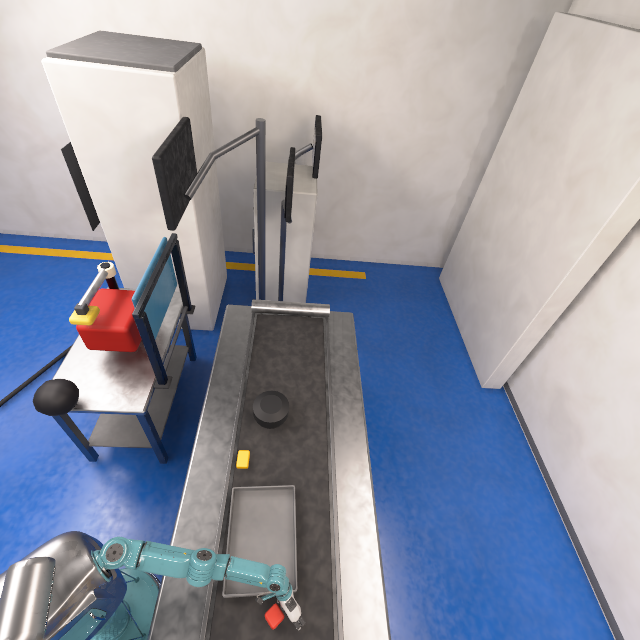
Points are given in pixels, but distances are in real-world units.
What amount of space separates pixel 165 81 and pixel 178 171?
52.9 cm

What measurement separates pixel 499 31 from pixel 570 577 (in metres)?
4.16

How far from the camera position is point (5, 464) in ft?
8.27

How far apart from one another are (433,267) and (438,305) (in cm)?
74.6

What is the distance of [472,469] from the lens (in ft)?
9.38

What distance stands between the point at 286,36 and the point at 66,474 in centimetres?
377.1

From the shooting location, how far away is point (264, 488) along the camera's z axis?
1745 millimetres

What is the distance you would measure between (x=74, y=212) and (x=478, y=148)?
14.596ft

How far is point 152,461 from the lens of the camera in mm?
2641

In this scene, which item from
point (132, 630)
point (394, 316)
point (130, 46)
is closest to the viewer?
point (132, 630)

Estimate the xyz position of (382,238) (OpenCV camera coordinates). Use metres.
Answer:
(0.764, -0.996, 4.420)

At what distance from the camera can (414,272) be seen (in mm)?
4616

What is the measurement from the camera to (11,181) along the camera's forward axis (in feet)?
12.58

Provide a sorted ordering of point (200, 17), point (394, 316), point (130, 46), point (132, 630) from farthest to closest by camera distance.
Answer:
point (394, 316), point (200, 17), point (130, 46), point (132, 630)

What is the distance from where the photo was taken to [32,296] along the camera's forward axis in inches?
143.13

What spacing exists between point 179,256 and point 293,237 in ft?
3.89

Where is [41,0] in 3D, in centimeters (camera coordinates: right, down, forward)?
(-217.1, -249.0, 281.8)

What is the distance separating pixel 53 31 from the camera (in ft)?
9.69

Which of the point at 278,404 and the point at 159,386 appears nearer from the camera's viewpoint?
the point at 278,404

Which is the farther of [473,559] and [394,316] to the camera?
[394,316]

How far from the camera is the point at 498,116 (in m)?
3.47

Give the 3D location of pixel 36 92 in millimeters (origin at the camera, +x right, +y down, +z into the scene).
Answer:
(-2555, -2050, 3258)

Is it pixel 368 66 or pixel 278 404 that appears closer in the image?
pixel 278 404
